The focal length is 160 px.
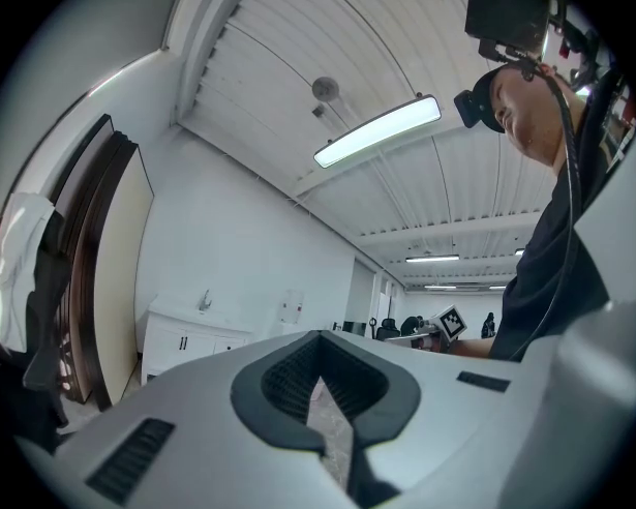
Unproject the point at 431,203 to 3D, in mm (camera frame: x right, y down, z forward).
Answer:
(1716, -782, 1984)

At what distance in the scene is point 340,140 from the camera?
1.190 m

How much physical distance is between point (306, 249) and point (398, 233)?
1.859 metres

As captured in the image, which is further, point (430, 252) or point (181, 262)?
point (430, 252)

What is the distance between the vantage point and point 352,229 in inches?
132.10

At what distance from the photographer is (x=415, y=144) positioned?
1.295 meters

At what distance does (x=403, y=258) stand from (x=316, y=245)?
2.730 metres

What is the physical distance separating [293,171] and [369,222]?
173.2 centimetres

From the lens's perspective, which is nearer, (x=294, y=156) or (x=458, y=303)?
(x=294, y=156)

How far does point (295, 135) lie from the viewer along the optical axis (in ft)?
5.133

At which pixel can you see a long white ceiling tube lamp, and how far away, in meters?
(377, 129), 1.007 meters

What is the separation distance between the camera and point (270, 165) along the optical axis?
206.1 centimetres

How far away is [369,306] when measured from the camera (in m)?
4.606

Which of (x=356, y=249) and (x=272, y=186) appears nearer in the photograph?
(x=272, y=186)

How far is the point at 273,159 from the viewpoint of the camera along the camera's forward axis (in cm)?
198.8

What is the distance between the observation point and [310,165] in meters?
1.970

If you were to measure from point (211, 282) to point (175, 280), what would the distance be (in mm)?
420

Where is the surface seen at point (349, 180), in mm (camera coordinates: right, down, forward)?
(442, -1060, 2078)
